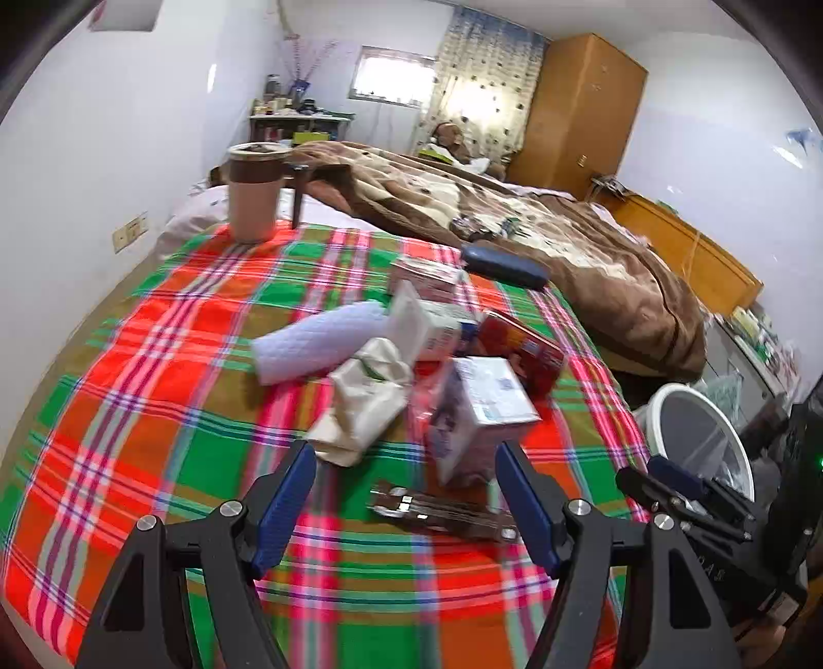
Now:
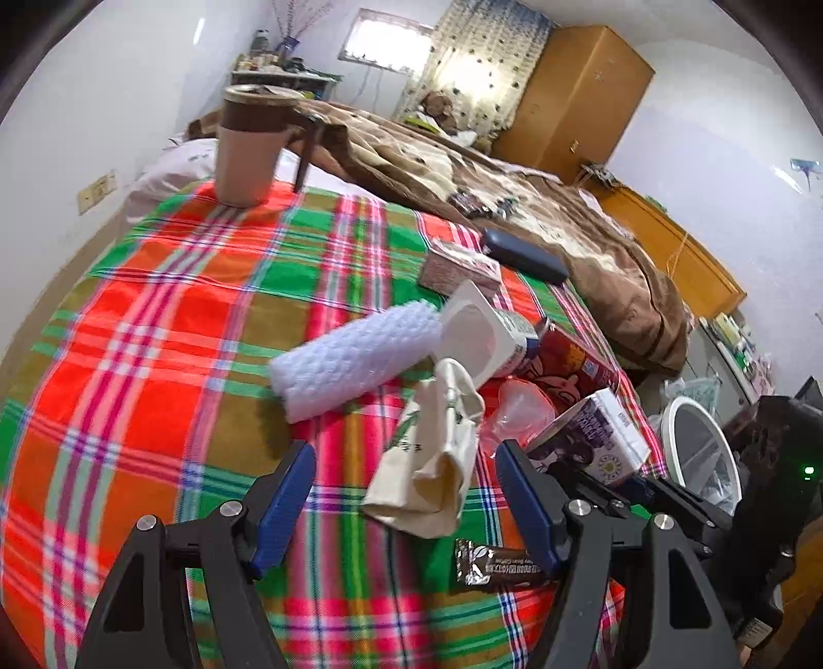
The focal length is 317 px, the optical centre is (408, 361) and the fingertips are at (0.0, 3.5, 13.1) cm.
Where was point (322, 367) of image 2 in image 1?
[283, 345]
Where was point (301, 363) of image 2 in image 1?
[268, 342]
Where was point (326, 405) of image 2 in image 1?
[289, 374]
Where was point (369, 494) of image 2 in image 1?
[310, 434]
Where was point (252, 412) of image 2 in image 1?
[239, 380]
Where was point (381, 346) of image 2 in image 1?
[331, 331]
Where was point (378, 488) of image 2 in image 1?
[318, 431]
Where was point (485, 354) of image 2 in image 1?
[415, 335]
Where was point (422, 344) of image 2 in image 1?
[367, 330]
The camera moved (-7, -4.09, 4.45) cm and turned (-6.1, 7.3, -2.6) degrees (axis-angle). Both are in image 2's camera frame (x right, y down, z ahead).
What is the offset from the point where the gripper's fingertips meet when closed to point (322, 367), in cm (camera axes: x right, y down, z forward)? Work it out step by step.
Same point in image 1: (283, 345)
Lens distortion: too large to triangulate
Depth by eye ≈ 15.1 cm
Right of the camera = (x - centre x) × depth / focal length = (322 - 408) × 15.1 / 317 = -4.1 cm
Down from the camera = (y - centre y) × depth / focal length = (367 - 361) × 15.1 / 317 = 0.3 cm
From the fingertips = (right, down, depth) - fingertips = (-4.1, 0.3, 15.1) - (0.0, 3.5, 13.1) = (-4.1, -3.2, 2.0) cm
Is that point where the fingertips would close? no
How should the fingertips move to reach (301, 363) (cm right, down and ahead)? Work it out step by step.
Same point in image 1: (268, 342)
Lens distortion: too large to triangulate
Depth by eye ≈ 14.7 cm
Right of the camera = (x - centre x) × depth / focal length = (301 - 408) × 14.7 / 317 = -5.0 cm
Down from the camera = (y - centre y) × depth / focal length = (363 - 361) × 14.7 / 317 = 0.1 cm
From the fingertips = (right, down, depth) - fingertips = (-5.0, 0.1, 14.7) - (0.0, 3.5, 13.1) = (-5.0, -3.4, 1.6) cm
Is that point where the fingertips would close? no
